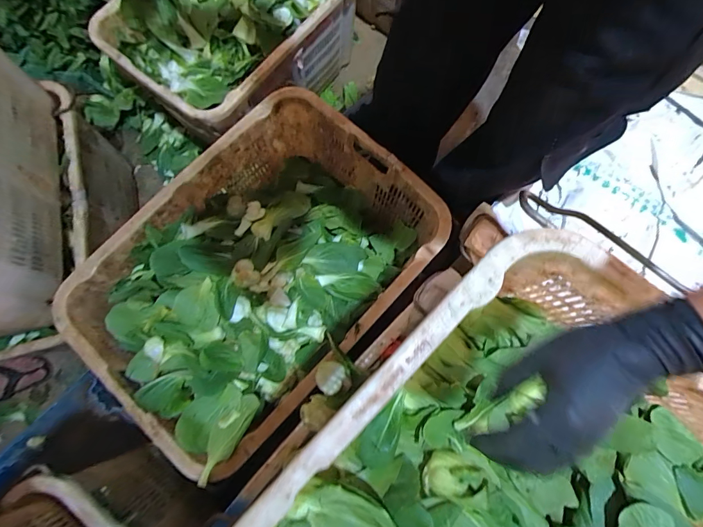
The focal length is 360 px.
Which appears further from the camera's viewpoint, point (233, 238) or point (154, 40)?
point (154, 40)

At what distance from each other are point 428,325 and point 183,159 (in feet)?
4.157

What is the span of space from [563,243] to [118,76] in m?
1.636

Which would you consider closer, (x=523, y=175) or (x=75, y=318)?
(x=523, y=175)

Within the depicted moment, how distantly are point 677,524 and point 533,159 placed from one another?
472 millimetres

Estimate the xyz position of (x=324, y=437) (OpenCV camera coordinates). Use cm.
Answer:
(-2.3, 15.2, 31.7)

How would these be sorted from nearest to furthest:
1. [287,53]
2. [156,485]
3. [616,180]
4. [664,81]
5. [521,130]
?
[664,81] → [521,130] → [616,180] → [156,485] → [287,53]

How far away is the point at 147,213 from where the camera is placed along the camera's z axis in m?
0.745

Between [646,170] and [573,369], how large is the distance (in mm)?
725

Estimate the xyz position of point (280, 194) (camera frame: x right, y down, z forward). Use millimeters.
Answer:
(-176, -171, 903)

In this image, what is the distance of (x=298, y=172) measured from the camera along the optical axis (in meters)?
1.007

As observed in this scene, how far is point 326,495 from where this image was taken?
1.375ft

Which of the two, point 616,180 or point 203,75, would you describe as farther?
point 203,75

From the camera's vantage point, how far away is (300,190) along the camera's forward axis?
95.6 cm

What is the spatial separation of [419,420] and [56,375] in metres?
1.460

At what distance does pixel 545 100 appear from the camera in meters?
0.487

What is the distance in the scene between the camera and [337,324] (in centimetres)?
79.7

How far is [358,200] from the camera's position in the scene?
3.199 feet

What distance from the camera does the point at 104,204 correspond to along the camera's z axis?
108.4 centimetres

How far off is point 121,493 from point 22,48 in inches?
73.51

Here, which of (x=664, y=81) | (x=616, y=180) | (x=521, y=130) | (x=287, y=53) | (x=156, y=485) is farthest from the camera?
(x=287, y=53)

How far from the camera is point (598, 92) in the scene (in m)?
0.433

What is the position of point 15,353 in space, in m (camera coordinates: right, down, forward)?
(-0.817, 0.219, 0.887)
